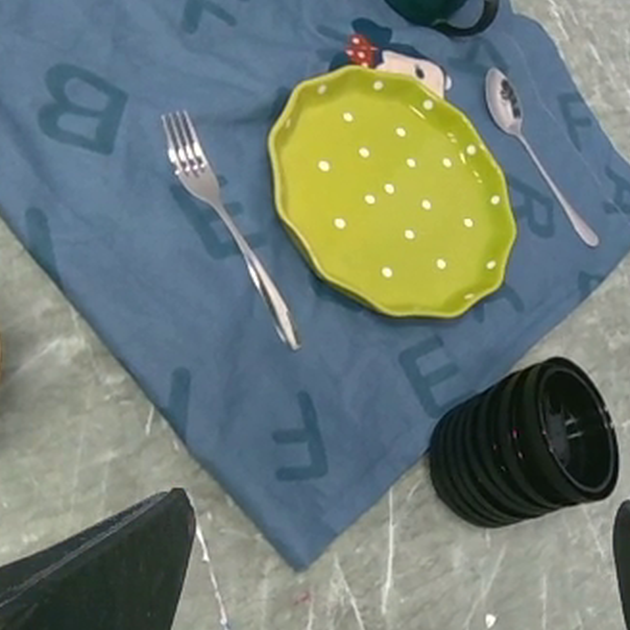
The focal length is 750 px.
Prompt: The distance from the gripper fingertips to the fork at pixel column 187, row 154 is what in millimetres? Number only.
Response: 410

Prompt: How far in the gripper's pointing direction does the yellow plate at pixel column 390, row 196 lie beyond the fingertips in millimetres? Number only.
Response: 396

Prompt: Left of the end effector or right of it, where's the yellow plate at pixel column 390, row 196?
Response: left

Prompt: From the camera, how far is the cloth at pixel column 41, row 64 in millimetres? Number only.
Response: 445

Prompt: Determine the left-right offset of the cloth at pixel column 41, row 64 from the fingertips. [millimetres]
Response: left: 231

